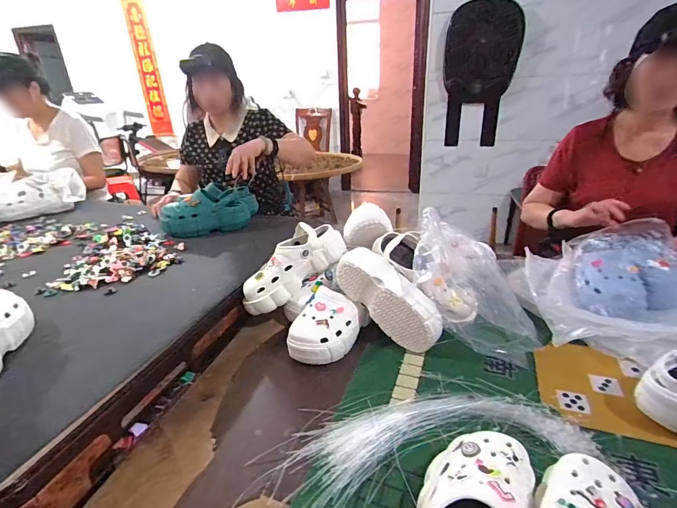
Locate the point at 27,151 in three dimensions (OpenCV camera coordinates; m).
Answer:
(-1.495, -0.492, 1.763)

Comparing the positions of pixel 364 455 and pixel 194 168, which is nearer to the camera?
pixel 364 455

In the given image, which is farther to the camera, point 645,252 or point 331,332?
point 645,252

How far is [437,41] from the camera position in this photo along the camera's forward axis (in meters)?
2.335

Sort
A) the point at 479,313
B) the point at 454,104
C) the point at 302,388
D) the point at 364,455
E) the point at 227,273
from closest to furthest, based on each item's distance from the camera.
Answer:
the point at 364,455
the point at 302,388
the point at 479,313
the point at 227,273
the point at 454,104

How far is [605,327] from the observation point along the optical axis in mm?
735

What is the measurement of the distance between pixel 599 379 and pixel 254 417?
1.973 ft

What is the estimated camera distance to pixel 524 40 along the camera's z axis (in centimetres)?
208.5

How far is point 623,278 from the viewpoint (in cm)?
78.3

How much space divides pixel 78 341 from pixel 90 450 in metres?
0.217

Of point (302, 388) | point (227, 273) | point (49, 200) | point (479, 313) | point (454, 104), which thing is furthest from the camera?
point (454, 104)

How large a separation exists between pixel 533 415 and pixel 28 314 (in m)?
0.907

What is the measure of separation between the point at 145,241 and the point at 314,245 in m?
0.564

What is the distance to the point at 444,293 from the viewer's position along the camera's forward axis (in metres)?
0.763

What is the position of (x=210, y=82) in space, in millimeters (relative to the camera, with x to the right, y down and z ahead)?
(-454, -605, 1297)

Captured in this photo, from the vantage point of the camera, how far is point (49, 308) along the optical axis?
29.78 inches

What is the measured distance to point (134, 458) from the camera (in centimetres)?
56.8

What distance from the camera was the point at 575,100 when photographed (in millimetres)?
1890

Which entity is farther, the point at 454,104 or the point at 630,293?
the point at 454,104

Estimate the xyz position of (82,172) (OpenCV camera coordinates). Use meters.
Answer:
(-1.216, -0.386, 1.742)

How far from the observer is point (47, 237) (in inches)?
43.90

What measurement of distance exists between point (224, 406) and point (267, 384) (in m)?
0.085

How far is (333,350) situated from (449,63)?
2.228 m
